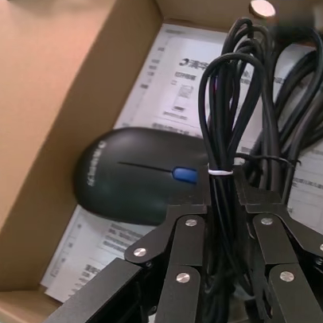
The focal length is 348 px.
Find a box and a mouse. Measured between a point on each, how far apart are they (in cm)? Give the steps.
Box: pixel (18, 134), depth ≈ 23.8 cm
Mouse: pixel (138, 175), depth ≈ 22.3 cm
Offset across the image ≈ 9.0 cm
Depth offset = 23.8 − 22.3 = 1.5 cm
Straight-line distance = √(offset across the image² + depth offset²) = √(9.0² + 1.5²) = 9.1 cm
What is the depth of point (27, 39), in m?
0.274
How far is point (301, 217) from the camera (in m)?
0.225
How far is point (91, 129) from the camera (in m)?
0.259
